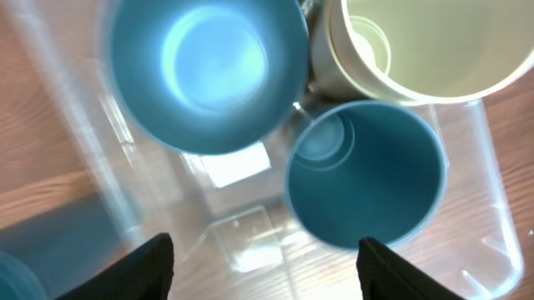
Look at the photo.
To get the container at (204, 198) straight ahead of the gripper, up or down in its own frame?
Down
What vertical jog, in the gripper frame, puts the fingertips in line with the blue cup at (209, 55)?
Up: 3.7 cm
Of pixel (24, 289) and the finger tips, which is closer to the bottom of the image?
Pixel (24, 289)
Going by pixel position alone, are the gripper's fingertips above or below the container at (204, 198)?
Below
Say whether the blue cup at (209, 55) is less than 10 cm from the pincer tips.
No
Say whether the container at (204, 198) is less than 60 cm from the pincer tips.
Yes
